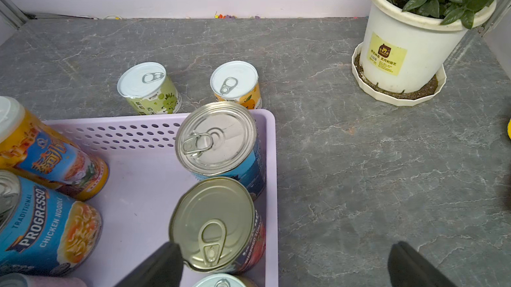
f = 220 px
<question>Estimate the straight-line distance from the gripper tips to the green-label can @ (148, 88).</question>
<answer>The green-label can @ (148, 88) is 34.6 centimetres away.</answer>
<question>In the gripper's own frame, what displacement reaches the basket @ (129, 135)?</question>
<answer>The gripper should go 21.8 centimetres left, 5.7 centimetres down and 21.1 centimetres forward.</answer>
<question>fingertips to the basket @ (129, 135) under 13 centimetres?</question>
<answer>No</answer>
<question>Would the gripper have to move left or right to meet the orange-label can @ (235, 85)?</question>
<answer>Should be left.</answer>
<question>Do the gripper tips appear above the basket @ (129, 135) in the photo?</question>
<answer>No.</answer>
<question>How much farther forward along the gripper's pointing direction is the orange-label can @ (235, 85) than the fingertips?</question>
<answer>About 27.4 centimetres, forward only.</answer>
